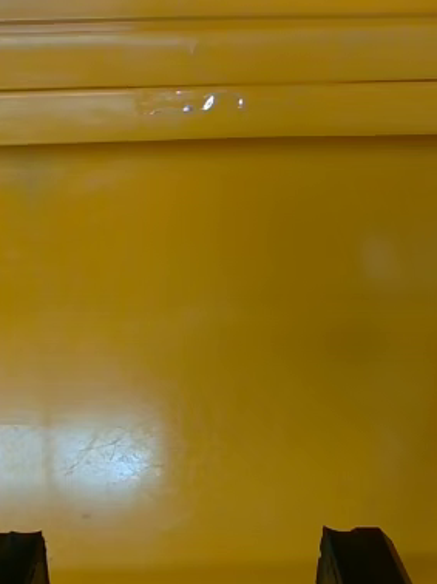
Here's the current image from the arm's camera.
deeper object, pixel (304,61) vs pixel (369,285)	pixel (369,285)
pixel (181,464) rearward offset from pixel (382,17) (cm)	7.3
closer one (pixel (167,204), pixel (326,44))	pixel (326,44)
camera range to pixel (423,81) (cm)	17.4
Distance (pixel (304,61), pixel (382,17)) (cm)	7.6
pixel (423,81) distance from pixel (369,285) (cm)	10.9
